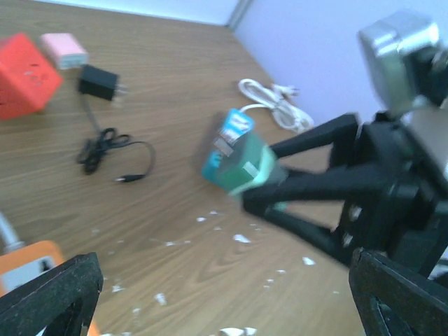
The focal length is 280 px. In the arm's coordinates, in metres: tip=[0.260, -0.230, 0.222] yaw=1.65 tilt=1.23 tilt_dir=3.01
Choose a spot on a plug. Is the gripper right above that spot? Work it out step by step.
Plug: at (96, 82)
Going straight down, the gripper lands: below the image
Offset right in the image ~ -0.096 m
Offset up in the image ~ 0.300 m
Image right, in the arm's axes = (cos(yaw), sin(yaw)) = (cos(1.65), sin(1.65)) = (-0.079, 0.997)
Image up, in the arm's axes = (-sin(yaw), cos(yaw)) = (-0.997, -0.079)
Move = offset right * image right + offset up * image up = -0.096 * (-0.079, 0.997) + 0.300 * (-0.997, -0.079) = (-0.292, -0.119) m
Goal = tip + move = (0.260, -0.230) + (-0.292, -0.119) = (-0.032, -0.349) m
Length of the move = sqrt((-0.292)**2 + (-0.119)**2) = 0.315 m
Lined up (within 0.02 m)? 0.315 >= 0.02, so no
